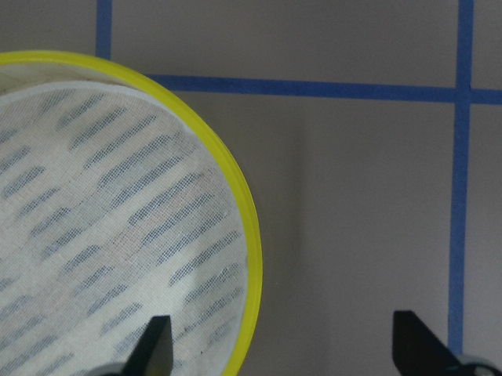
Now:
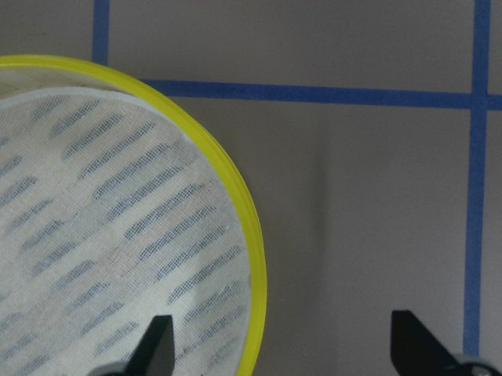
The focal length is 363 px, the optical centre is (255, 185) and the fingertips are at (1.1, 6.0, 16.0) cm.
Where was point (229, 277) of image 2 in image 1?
[227, 259]
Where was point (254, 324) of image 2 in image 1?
[250, 303]
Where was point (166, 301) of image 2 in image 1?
[168, 283]
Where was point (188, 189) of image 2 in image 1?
[188, 177]
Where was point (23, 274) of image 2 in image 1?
[32, 258]
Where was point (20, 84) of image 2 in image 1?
[28, 78]
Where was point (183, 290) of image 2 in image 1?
[184, 272]
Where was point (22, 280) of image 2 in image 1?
[31, 264]
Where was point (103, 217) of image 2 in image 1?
[108, 204]
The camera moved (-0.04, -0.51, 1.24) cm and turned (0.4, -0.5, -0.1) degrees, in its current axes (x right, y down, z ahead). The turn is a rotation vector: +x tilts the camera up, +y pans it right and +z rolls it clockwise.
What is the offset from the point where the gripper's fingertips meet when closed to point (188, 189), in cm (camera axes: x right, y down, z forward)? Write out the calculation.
In image 1: (188, 177)
Lens distortion: small, but there's too little parallax to triangulate reliably
Estimated depth ≈ 20.2 cm
Right of the camera = (x − centre x) × depth ÷ focal length = (188 − 255) × 20.2 ÷ 363 = -3.7 cm
Down from the camera = (y − centre y) × depth ÷ focal length = (189 − 185) × 20.2 ÷ 363 = 0.2 cm
From the fingertips = (right, down, depth) − fingertips = (-3.7, 0.2, 20.2) − (1.1, 6.0, 16.0) = (-4.8, -5.8, 4.2) cm
Is that point where the fingertips would close? no
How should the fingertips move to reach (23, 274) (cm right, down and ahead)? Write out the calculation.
In image 1: (32, 258)
Lens distortion: small
Corrected for the turn = (32, 258) rotated by (-0.4, 0.5, 0.1) degrees = (36, 260)
Disparity in y = 260 − 274 = -14 px
Pixels from centre = 260 − 185 = 75 px
Depth = (focal length × move down − pixels from centre × move ahead) ÷ disparity = (363 × (-0.51) − 75 × 1.24) ÷ (-14) = (-185.13 − 93) ÷ (-14) = -278.13 ÷ (-14) = 19.9 cm
Right of the camera = (x − centre x) × depth ÷ focal length = (23 − 255) × 19.9 ÷ 363 = -12.7 cm
Down from the camera = (y − centre y) × depth ÷ focal length = (274 − 185) × 19.9 ÷ 363 = 4.9 cm
From the fingertips = (right, down, depth) − fingertips = (-12.7, 4.9, 19.9) − (1.1, 6.0, 16.0) = (-13.8, -1.1, 3.9) cm
Is that point where the fingertips would close? no
